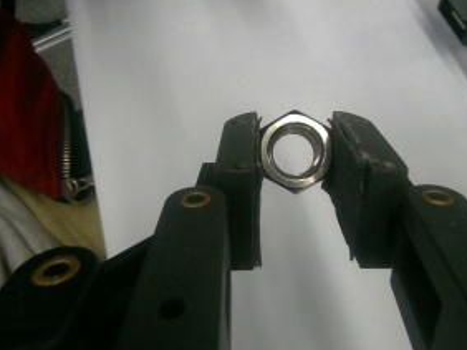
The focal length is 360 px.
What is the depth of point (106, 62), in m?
0.22
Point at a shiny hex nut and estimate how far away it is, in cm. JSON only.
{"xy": [295, 123], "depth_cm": 9.2}
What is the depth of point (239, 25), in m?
0.21
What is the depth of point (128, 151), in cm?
19.6
